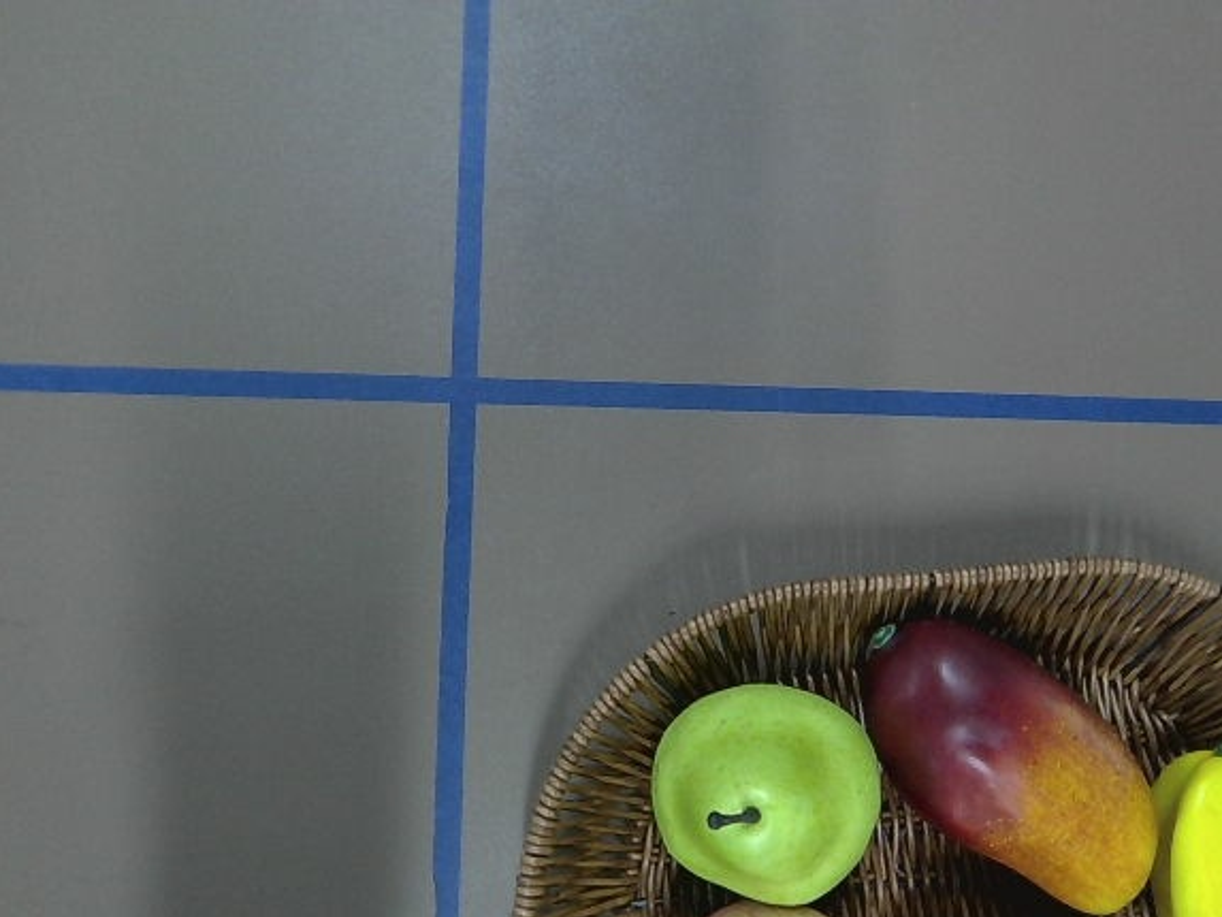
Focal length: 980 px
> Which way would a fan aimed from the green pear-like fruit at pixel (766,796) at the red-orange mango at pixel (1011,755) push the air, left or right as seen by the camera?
right
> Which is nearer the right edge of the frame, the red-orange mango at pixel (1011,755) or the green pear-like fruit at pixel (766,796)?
the red-orange mango
